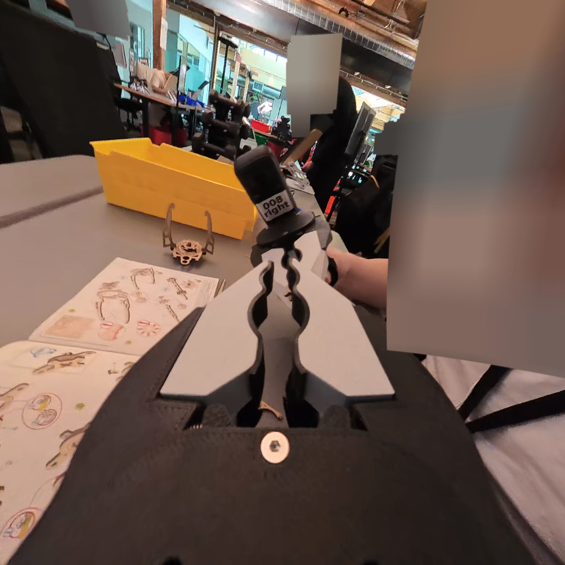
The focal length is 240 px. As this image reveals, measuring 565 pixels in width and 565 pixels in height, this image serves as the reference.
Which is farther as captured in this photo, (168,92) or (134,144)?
(168,92)

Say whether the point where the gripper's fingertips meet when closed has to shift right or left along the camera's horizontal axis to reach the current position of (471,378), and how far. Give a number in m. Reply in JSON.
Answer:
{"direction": "right", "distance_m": 0.226}

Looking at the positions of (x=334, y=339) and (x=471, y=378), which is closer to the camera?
(x=334, y=339)

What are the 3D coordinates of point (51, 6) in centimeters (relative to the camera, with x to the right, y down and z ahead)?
(-151.2, -180.4, 154.8)

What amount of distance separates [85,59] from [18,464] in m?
1.23

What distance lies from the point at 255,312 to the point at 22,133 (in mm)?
3596

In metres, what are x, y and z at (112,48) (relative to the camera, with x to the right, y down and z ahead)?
(-2.564, -3.524, 3.577)

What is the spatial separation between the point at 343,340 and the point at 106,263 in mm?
352

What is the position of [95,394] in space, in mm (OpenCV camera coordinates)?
(-139, 83, 175)

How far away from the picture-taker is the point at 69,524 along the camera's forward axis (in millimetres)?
43

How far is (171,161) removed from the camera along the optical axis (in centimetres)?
59.0

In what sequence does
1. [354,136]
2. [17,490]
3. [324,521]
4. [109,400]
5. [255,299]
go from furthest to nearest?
[354,136]
[17,490]
[255,299]
[109,400]
[324,521]

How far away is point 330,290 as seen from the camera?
0.10 meters

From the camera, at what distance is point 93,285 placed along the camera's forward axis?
27.9 centimetres

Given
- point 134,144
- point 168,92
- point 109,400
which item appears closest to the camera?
point 109,400

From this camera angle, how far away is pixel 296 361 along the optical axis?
0.07m

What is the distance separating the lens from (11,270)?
0.26 meters

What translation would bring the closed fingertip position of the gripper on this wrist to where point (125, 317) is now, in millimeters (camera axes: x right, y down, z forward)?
(-168, 52, 102)

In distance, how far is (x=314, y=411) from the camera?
230mm

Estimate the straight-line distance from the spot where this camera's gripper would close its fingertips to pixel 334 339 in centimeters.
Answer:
8.2

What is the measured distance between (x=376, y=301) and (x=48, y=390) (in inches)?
16.50

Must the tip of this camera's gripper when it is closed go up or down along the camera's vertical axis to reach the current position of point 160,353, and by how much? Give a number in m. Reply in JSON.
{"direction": "down", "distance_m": 0.037}

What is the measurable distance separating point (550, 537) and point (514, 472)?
41 millimetres

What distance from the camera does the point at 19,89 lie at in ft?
2.00

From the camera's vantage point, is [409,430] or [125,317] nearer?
[409,430]

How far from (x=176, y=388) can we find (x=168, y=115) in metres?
5.24

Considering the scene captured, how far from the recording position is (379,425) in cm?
5.7
